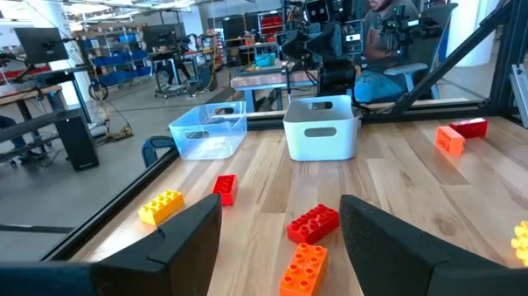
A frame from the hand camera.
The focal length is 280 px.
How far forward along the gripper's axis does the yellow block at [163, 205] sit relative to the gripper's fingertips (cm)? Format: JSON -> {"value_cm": 28.2}
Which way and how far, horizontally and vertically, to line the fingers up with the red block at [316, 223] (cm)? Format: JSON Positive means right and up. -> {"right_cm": 5.7, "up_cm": -13.0}
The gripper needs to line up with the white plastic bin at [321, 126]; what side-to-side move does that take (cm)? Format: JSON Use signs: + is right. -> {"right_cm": 9.8}
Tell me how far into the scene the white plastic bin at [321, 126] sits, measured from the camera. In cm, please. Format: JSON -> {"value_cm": 50.6}
